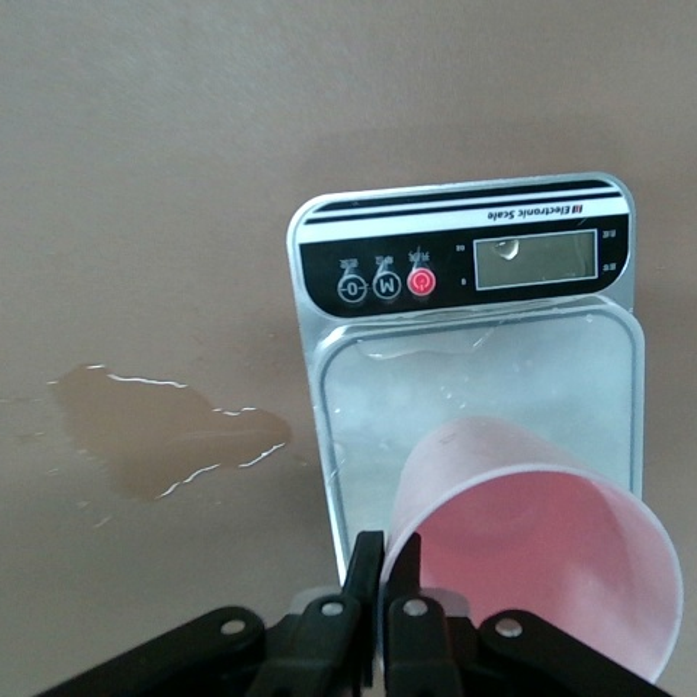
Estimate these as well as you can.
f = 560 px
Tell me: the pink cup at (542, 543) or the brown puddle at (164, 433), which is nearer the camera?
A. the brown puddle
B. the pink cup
B. the pink cup
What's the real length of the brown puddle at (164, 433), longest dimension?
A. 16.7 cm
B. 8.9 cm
B. 8.9 cm
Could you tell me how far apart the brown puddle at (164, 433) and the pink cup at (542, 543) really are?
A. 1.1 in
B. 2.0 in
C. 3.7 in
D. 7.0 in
D. 7.0 in
